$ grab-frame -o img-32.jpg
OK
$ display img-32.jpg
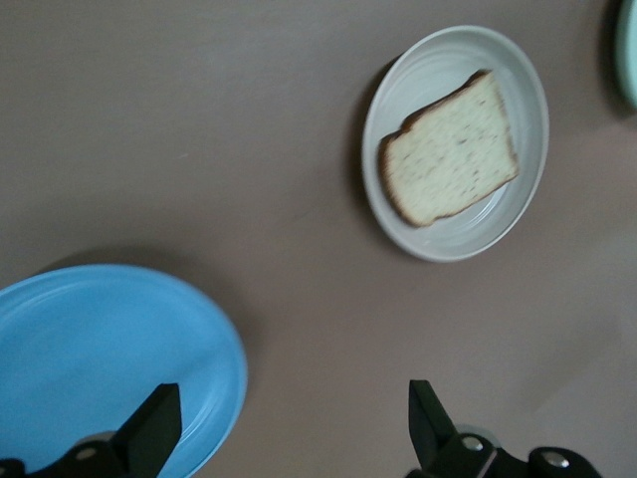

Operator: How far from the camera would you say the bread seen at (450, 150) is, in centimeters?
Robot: 34.4 cm
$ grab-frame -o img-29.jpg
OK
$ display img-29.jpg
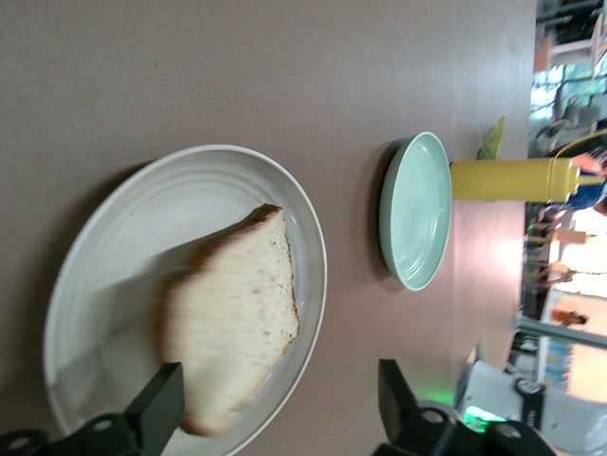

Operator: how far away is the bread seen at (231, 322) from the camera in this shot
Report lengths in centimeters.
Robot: 18.6 cm
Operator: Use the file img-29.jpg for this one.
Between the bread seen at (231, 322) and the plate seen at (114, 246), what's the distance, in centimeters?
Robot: 7.4 cm
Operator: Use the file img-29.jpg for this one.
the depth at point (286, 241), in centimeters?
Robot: 21.5 cm
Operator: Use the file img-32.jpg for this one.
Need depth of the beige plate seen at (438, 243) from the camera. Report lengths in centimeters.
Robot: 36.6 cm
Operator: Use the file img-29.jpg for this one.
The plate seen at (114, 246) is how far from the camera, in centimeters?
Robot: 19.1 cm
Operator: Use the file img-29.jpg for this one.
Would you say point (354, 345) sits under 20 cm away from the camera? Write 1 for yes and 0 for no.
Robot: 0
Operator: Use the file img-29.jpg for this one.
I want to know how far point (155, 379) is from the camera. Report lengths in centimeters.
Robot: 13.6 cm
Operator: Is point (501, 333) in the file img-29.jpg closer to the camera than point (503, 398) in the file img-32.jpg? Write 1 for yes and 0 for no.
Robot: 0
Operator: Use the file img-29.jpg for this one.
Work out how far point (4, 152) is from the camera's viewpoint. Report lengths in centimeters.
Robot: 16.0 cm
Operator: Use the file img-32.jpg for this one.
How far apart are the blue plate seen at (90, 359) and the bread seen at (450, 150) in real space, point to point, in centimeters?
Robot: 33.8 cm
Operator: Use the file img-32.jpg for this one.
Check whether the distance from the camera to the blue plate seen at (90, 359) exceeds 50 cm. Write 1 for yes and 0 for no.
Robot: 0
